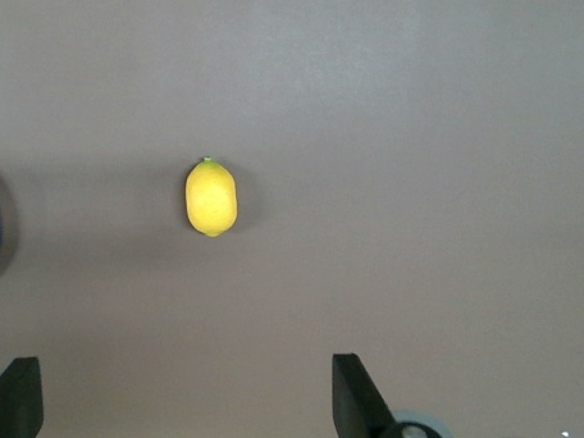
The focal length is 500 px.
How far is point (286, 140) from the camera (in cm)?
60.1
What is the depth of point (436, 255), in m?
0.620
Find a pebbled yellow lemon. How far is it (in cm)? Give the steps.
Location: (210, 185)
Edge pixels: (211, 158), (211, 236)
Size in pixels = 236 - 158 = 78 px
True size ~ 9.1 cm
Distance = focal length * true size / size in pixels = 500 * 9.1 / 78 = 58.3 cm
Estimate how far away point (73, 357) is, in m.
0.653
